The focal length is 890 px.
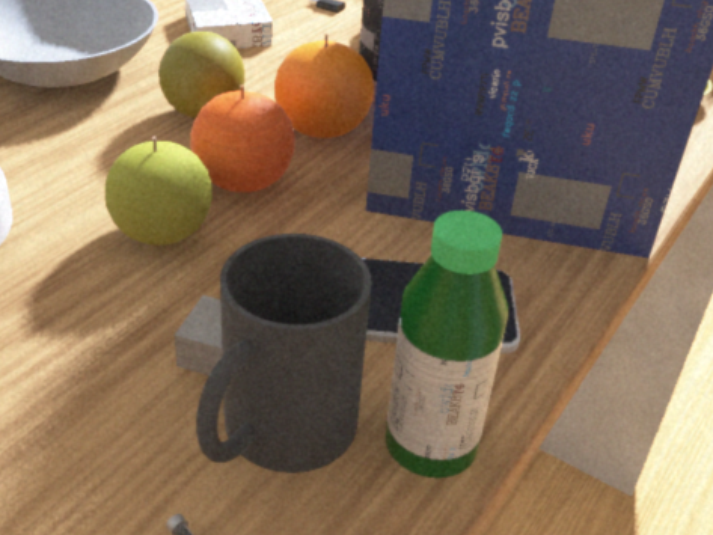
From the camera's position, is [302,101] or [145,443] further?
[302,101]

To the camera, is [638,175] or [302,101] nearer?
[638,175]

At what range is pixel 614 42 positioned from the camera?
1.762ft

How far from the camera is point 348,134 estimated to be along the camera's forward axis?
734 millimetres

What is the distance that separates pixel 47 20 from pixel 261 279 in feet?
1.686

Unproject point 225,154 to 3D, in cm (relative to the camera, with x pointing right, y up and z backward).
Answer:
(-9.1, 7.9, -61.2)

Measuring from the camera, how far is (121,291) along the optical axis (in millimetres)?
560

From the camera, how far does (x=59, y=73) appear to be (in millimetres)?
719

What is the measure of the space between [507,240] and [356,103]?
0.163 m

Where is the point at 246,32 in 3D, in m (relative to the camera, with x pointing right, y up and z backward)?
(-0.106, 0.227, -0.845)

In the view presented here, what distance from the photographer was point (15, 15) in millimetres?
822

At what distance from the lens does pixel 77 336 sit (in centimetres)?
52.5

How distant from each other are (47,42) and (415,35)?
434 millimetres

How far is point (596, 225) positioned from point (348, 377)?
10.28 inches

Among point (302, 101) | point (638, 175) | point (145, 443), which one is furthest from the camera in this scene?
point (302, 101)

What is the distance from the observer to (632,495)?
1.413 meters

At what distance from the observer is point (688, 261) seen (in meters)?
1.154

